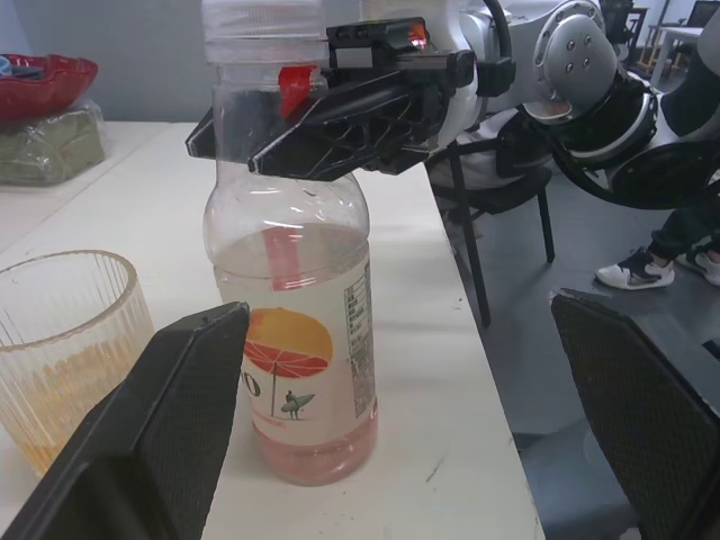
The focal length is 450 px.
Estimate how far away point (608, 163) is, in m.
0.284
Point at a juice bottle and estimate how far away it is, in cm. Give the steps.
Pixel: (286, 241)
Edge pixels: (206, 244), (367, 238)
Size in the image = √((367 − 206)² + (244 − 238)²) = 161 px
Actual size ≈ 5.8 cm
Distance from the camera = focal length × actual size ÷ size in the image = 450 × 5.8 ÷ 161 = 16.2 cm
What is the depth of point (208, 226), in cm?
15.8
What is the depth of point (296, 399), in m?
0.178
